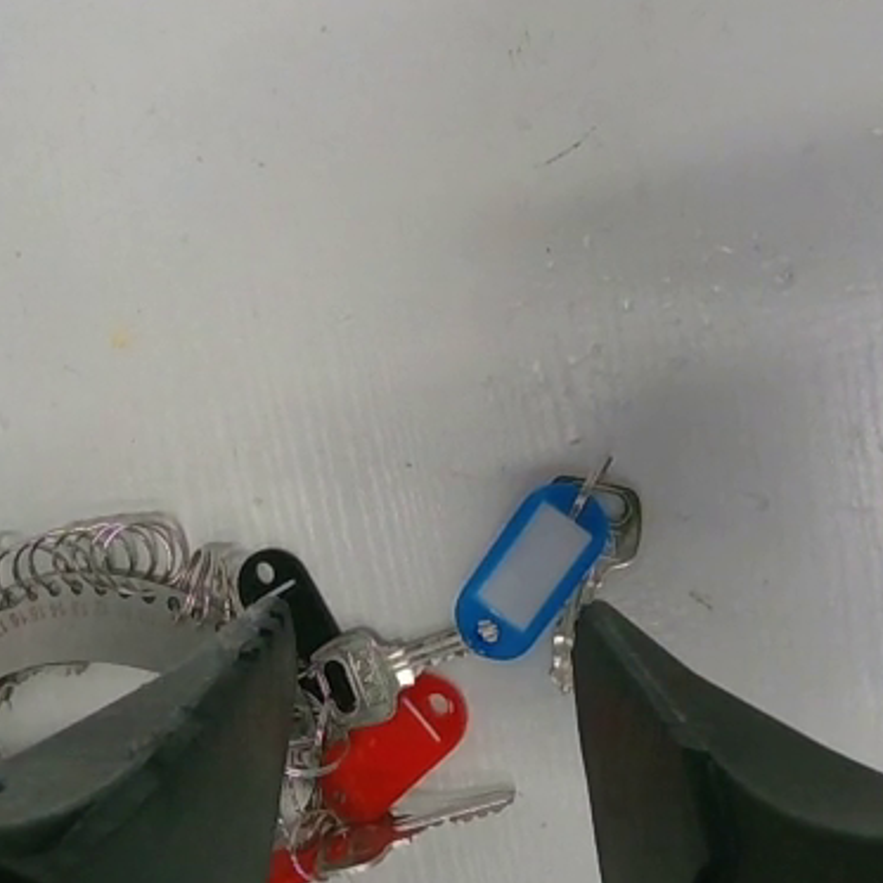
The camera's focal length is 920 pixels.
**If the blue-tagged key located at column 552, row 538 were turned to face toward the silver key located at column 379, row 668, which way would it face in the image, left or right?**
left

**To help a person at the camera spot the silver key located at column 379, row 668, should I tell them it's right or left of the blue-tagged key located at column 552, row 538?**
left

